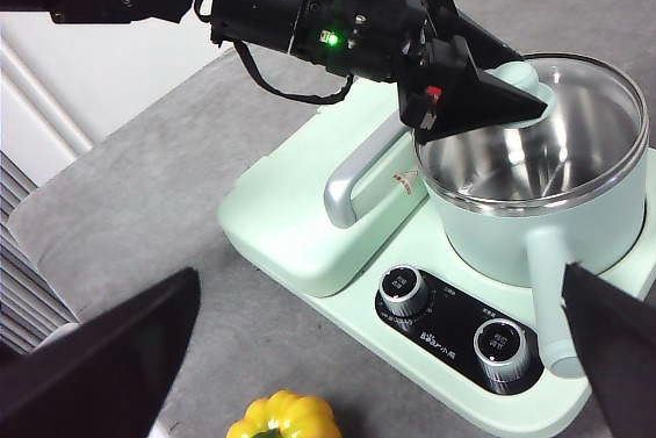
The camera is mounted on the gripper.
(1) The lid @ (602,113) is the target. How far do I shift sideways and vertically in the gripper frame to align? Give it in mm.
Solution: Right 150 millimeters; down 29 millimeters
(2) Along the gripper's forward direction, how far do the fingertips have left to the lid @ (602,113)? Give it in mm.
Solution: 240 millimeters
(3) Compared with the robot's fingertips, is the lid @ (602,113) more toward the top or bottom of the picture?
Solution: Top
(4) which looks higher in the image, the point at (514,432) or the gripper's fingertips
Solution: The gripper's fingertips
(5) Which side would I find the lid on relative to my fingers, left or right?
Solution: Right
